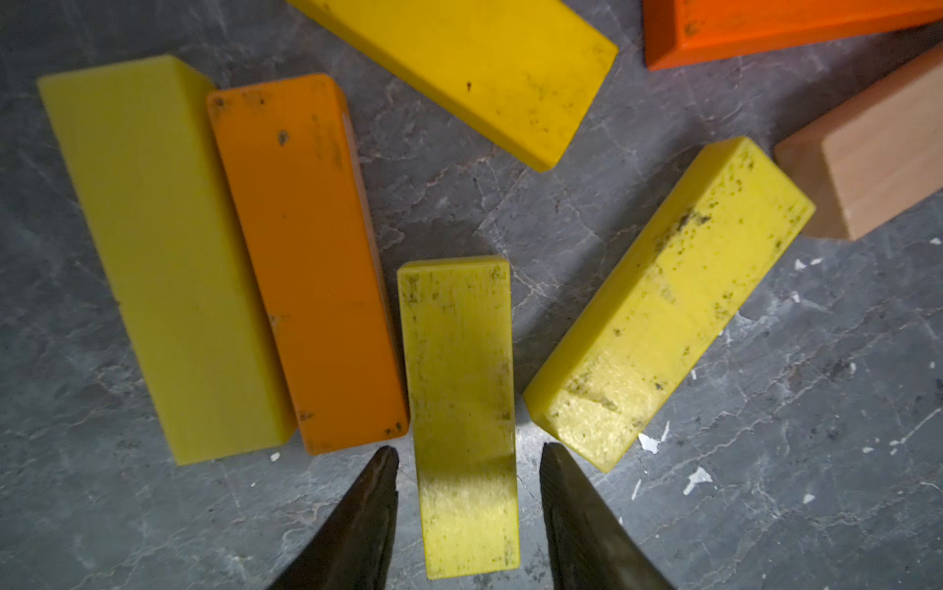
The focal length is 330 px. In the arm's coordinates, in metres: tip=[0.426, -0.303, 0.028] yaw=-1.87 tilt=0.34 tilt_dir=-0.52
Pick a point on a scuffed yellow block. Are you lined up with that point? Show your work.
Scuffed yellow block: at (459, 389)
Going straight down, the gripper lands at: (470, 468)
Error right in the picture ≈ -0.002 m
Error up in the picture ≈ 0.023 m
Picture right, in the arm's axes = (cos(yaw), sin(yaw)) = (cos(-1.87), sin(-1.87)) = (-0.295, -0.956)
Picture up, in the arm's axes = (-sin(yaw), cos(yaw)) = (0.956, -0.295)
Move = error right × picture right + error up × picture up = -0.002 × (-0.295, -0.956) + 0.023 × (0.956, -0.295) = (0.023, -0.005) m
New position = tip + move = (0.426, -0.303) + (0.023, -0.005) = (0.449, -0.308) m
Length of the move = √(0.023² + (-0.005)²) = 0.024 m
Lined up (within 0.02 m)? 0.024 ≥ 0.02, so no
